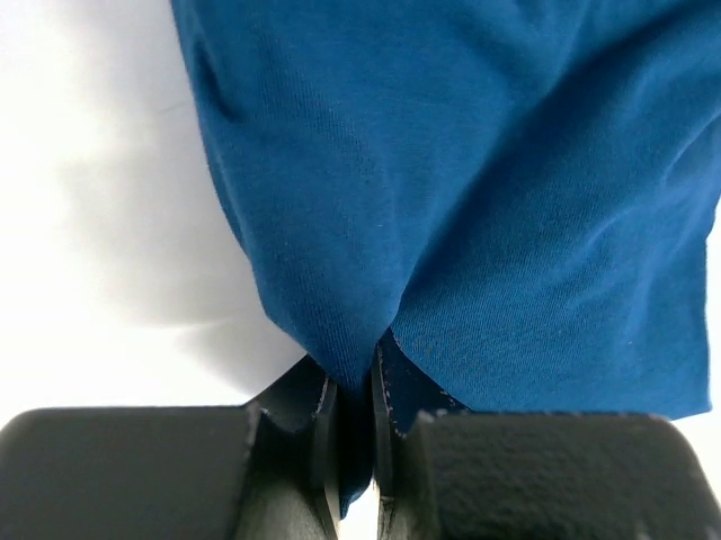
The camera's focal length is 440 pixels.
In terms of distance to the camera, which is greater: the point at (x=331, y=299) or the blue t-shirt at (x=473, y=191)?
the blue t-shirt at (x=473, y=191)
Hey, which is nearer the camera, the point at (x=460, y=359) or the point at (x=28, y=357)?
the point at (x=28, y=357)
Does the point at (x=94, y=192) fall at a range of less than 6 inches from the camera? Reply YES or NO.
YES
